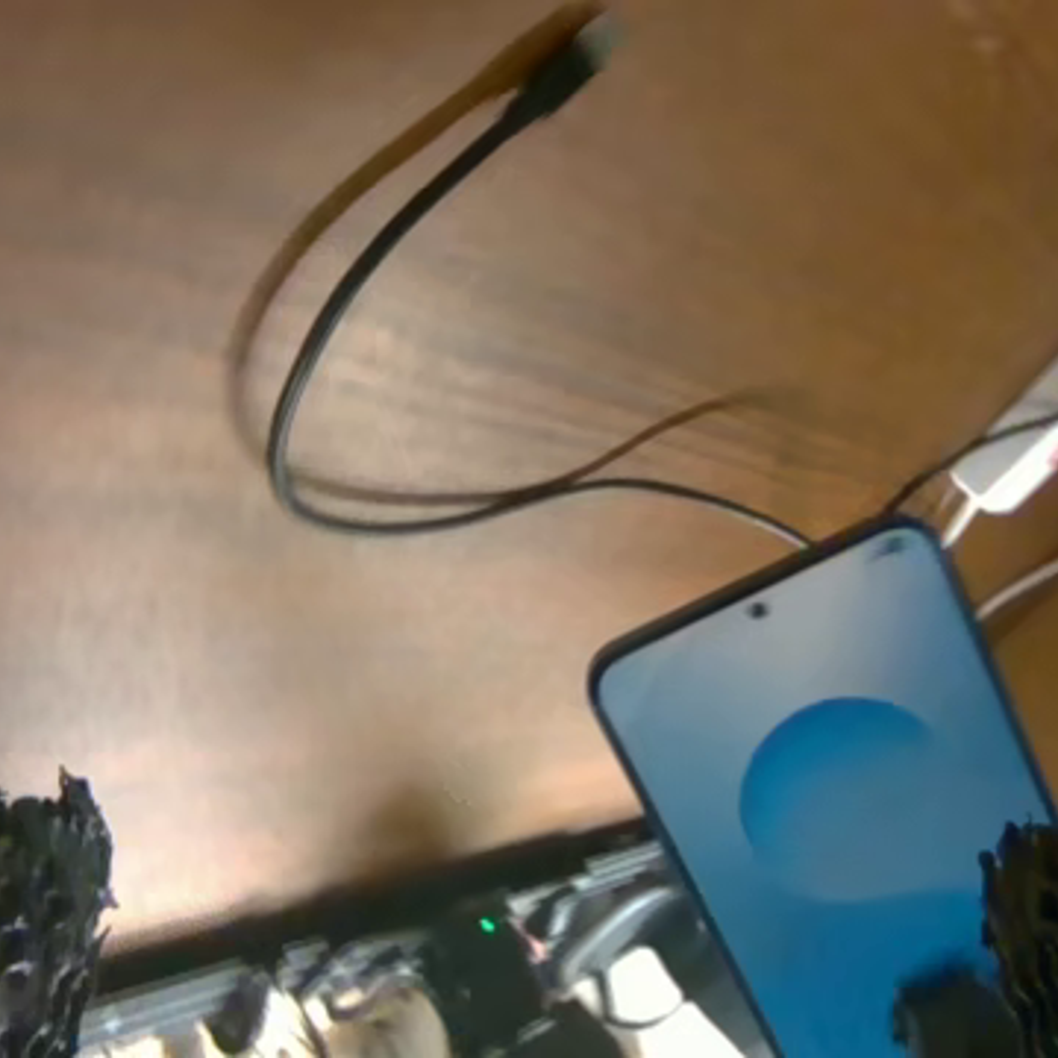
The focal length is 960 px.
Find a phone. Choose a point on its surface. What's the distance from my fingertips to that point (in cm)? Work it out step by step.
Where the fingertips would meet: at (556, 868), depth ≈ 9.5 cm
Phone: at (803, 703), depth ≈ 18.7 cm
Ahead = object depth − fingertip depth = 18.7 − 9.5 = 9.2 cm
Right of the fingertips ≈ 4.8 cm
Down from the fingertips ≈ 0.0 cm
Straight-line distance = √(ahead² + right² + down²) = √(9.2² + 4.8² + 0.0²) = 10.4 cm
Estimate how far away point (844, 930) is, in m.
0.196
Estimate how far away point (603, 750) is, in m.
0.559
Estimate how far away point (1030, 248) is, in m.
0.393
